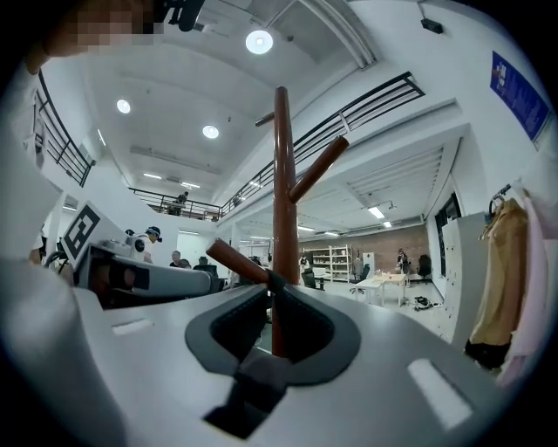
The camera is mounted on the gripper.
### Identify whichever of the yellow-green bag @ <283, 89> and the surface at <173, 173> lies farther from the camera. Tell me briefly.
I don't see the yellow-green bag anywhere in the frame.

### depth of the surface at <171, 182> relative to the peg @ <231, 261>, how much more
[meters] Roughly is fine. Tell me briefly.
6.9 meters.

